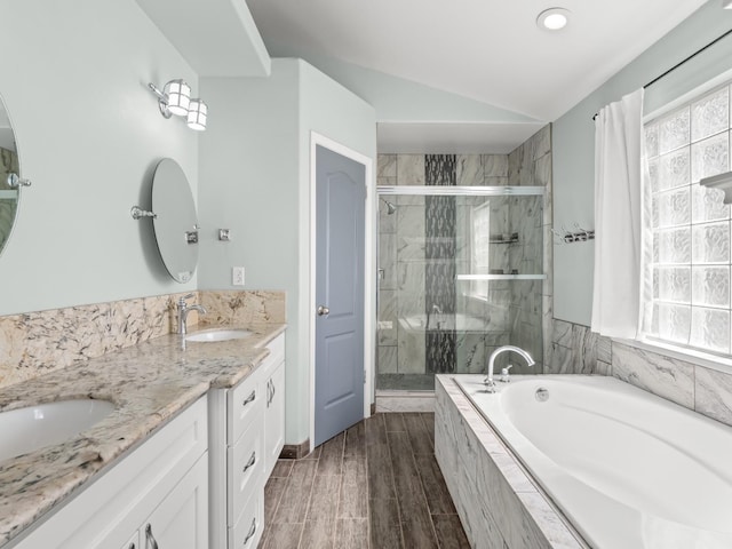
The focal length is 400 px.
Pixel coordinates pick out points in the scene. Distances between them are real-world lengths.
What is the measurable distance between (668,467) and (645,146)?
1.63 m

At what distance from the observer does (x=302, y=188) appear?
2.62 m

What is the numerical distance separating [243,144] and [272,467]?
1.98 m

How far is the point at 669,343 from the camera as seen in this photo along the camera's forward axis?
2.11 meters

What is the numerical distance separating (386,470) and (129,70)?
2.47 meters

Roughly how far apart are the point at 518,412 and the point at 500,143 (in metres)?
2.56

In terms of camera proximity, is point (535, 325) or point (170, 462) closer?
point (170, 462)

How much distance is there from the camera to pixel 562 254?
308cm

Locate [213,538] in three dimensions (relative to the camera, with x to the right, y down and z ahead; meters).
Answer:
(-0.48, 0.83, 1.27)

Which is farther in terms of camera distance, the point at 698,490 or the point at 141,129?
the point at 141,129

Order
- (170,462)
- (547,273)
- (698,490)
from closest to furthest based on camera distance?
(170,462) → (698,490) → (547,273)

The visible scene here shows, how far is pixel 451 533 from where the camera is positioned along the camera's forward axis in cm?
183

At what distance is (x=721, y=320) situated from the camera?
73.0 inches

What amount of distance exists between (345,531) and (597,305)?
73.1 inches

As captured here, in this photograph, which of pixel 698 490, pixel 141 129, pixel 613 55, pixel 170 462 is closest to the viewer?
pixel 170 462

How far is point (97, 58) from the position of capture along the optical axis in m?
1.58

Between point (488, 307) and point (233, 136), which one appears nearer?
point (233, 136)

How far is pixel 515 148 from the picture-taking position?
154 inches

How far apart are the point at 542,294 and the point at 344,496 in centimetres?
221

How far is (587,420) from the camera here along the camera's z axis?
2.16 meters

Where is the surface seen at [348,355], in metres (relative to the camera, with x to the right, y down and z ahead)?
(-0.13, 0.61, 3.02)

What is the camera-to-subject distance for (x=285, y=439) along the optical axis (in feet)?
8.46

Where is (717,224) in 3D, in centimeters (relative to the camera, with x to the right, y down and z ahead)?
(163, -23, 186)
